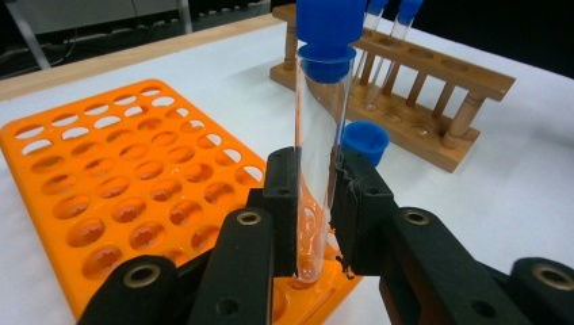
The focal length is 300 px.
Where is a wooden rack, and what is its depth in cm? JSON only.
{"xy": [437, 137], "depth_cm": 29.1}
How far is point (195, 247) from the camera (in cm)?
15.3
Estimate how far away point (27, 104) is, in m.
0.307
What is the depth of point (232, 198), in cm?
17.6
